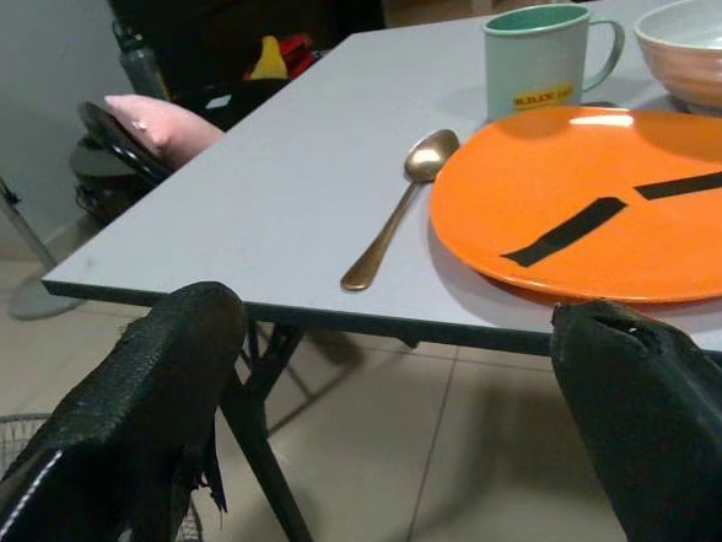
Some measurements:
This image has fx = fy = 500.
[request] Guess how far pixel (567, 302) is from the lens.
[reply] 25.3 centimeters
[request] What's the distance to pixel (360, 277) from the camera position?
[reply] 30.4 centimeters
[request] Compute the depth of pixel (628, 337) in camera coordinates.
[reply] 7.7 centimeters
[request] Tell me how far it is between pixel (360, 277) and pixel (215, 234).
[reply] 14.7 centimeters
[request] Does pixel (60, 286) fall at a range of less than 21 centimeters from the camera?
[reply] no
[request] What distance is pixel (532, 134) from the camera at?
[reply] 39.5 centimeters
